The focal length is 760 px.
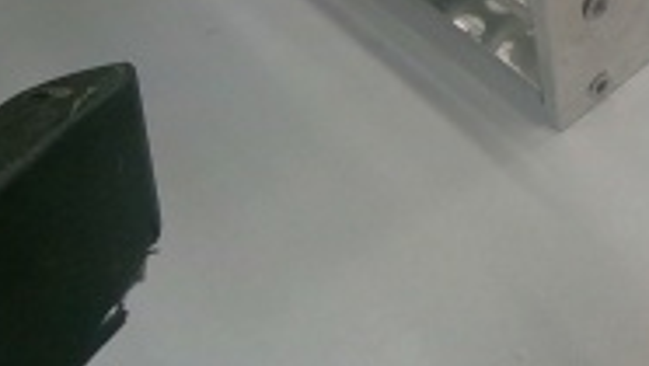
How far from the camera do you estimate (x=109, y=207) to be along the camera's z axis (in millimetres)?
83

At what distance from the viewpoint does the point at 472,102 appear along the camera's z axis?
225 mm

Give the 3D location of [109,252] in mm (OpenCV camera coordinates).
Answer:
(-21, 7, 83)

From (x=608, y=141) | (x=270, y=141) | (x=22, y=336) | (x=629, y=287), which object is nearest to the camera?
(x=22, y=336)

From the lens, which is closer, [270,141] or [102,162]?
[102,162]

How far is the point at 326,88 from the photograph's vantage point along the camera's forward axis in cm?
24.8

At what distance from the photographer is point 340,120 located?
0.780 feet

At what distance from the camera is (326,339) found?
0.196m

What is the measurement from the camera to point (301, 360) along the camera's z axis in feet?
0.640

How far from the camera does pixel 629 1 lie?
0.189 meters

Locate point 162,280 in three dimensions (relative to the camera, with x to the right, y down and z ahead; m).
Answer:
(-0.043, 0.026, 0.224)

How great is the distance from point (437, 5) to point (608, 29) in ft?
0.195

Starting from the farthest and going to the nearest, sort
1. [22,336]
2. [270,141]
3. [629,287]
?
[270,141] > [629,287] > [22,336]

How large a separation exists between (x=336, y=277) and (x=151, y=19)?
5.71 inches

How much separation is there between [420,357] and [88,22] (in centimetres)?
19.7

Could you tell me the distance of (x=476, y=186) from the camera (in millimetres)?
208

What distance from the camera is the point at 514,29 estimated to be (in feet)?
0.670

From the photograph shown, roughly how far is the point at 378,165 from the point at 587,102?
63 millimetres

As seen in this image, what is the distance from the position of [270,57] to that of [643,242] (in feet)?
0.463

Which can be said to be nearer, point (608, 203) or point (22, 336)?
point (22, 336)

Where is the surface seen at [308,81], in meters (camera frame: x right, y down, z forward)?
(-0.005, -0.033, 0.253)
